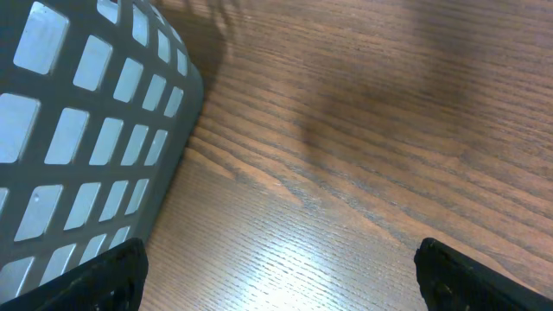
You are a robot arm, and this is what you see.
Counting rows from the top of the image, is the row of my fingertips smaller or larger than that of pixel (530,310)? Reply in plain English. The row number is smaller for the fingertips.
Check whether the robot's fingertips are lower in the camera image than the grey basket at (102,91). Yes.
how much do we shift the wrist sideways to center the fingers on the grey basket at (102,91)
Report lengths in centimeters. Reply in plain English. Measured sideways from the fingers, the position of the grey basket at (102,91) is 7.8 centimetres to the left.
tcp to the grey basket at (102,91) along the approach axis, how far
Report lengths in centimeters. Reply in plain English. The approach-axis offset between the TCP and the grey basket at (102,91) is 5.3 centimetres.
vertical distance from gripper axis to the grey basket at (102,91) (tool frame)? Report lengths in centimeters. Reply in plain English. The up/down offset of the grey basket at (102,91) from the tool axis, in the tool frame, is 4.4 centimetres up.
